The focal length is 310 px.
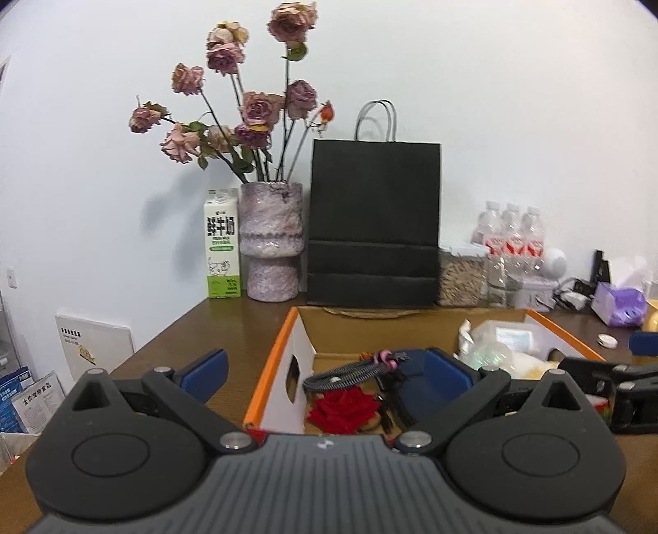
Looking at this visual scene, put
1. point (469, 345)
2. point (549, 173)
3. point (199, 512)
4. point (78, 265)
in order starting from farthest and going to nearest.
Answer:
point (78, 265), point (549, 173), point (469, 345), point (199, 512)

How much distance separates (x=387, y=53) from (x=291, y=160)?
0.361 m

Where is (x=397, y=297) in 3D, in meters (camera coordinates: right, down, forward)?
(0.139, 0.043, 0.595)

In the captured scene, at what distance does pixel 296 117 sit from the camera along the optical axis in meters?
0.488

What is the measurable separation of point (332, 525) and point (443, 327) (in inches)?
14.81

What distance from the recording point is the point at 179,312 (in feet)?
2.538

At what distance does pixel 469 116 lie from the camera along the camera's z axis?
605mm

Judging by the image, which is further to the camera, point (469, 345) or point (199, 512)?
point (469, 345)

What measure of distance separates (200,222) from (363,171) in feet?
1.373

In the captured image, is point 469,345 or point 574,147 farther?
point 574,147

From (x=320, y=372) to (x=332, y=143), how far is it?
0.423m

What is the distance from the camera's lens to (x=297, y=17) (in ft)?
1.050

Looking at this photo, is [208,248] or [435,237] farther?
[208,248]

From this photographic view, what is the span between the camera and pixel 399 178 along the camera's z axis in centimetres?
55.3

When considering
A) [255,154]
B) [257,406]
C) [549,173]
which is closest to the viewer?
[257,406]

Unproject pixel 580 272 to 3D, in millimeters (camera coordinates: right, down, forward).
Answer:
(728, -6, 661)

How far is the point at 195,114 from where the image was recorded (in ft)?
2.137

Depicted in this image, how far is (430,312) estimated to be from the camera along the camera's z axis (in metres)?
0.377

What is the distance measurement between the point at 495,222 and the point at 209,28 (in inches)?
35.48

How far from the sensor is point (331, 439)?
0.196 feet

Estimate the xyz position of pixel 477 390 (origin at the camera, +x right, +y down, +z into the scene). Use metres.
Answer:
(0.045, 0.035, 0.080)

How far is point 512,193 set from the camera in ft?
2.091

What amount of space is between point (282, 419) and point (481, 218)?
63.7 cm
